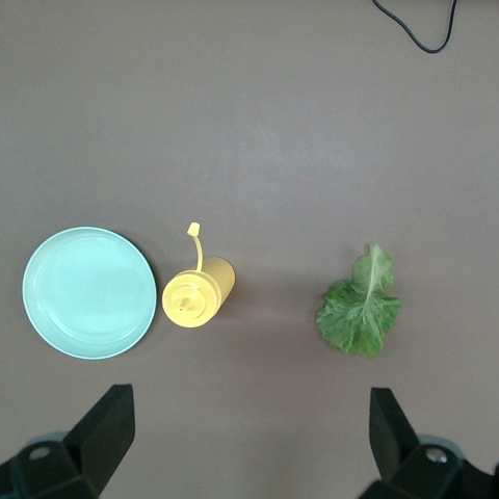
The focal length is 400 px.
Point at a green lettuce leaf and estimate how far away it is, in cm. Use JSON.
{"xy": [357, 314], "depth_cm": 59.7}
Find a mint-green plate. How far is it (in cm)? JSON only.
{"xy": [88, 281], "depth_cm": 60.3}
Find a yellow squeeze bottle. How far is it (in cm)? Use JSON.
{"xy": [192, 296], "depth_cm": 43.8}
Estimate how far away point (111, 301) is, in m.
0.606
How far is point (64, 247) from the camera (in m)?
0.592
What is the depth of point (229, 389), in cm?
62.8
